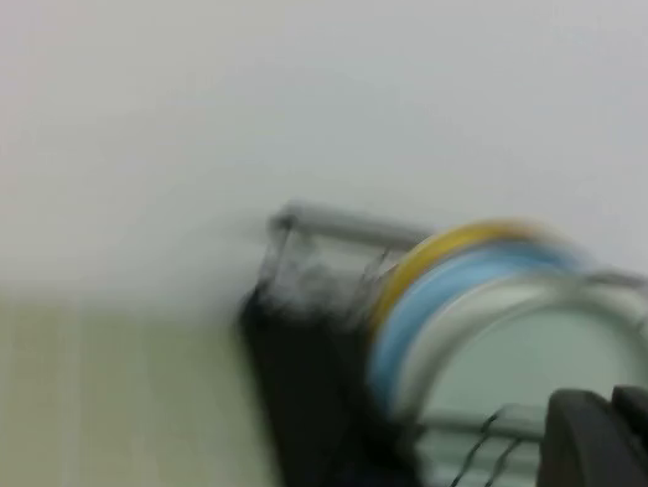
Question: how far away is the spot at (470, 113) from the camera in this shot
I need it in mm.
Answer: approximately 657 millimeters

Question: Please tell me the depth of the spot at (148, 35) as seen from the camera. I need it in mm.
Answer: approximately 575 millimeters

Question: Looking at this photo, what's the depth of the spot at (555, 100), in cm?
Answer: approximately 66.9 centimeters

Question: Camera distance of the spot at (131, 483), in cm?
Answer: approximately 50.7 centimeters

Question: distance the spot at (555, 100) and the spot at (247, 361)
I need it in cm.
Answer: approximately 35.9 centimeters

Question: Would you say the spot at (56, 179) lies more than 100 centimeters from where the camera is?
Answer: no

